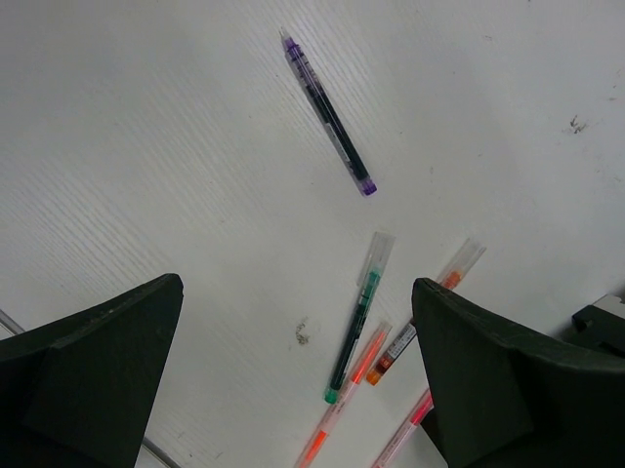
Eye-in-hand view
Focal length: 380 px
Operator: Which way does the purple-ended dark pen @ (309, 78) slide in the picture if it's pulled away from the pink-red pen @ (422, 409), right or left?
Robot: left
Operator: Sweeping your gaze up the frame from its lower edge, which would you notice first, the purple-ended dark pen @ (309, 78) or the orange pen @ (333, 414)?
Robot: the orange pen
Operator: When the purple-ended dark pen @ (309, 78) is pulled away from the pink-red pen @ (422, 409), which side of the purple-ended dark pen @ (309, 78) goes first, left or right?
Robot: left
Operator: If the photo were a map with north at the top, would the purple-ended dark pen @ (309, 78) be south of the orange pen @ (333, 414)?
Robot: no
